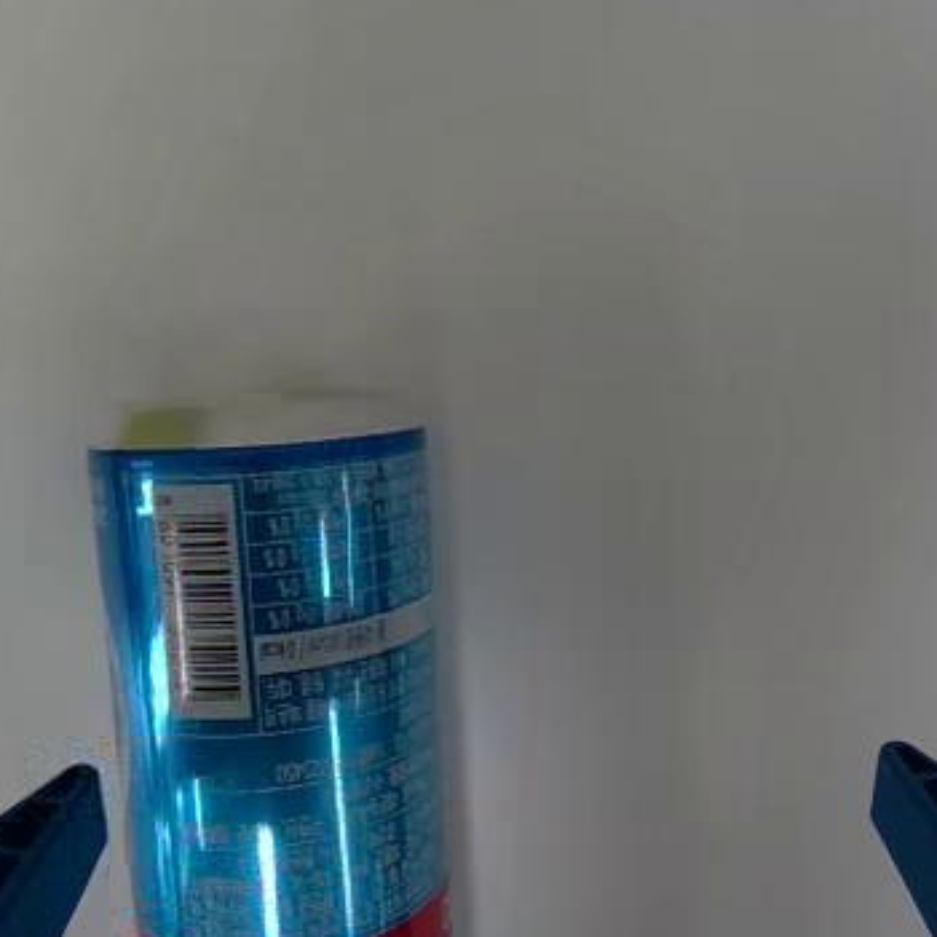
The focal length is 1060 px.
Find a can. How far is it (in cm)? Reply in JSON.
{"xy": [285, 855], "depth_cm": 15.0}
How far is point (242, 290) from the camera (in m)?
0.190
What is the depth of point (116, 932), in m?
0.205
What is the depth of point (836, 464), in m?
0.194
